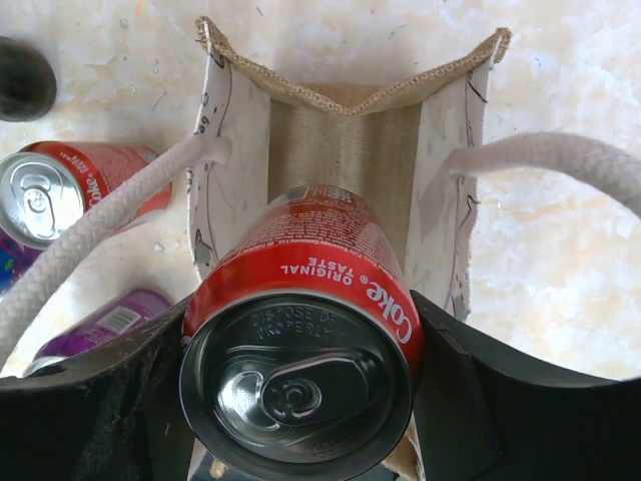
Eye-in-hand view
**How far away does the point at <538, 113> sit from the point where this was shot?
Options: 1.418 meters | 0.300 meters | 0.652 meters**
0.300 meters

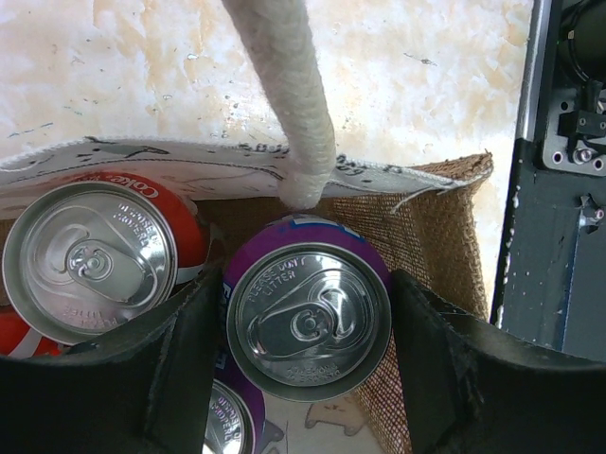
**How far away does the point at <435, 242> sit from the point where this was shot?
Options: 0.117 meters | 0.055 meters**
0.117 meters

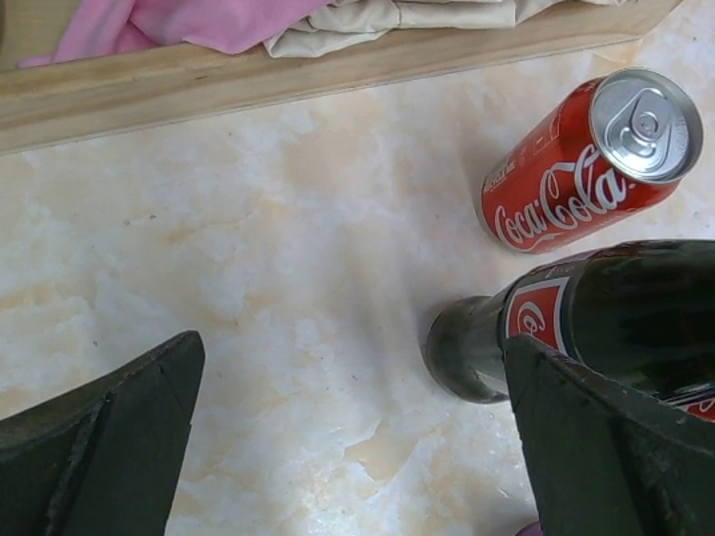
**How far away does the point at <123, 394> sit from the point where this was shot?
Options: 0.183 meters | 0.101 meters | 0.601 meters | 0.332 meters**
0.101 meters

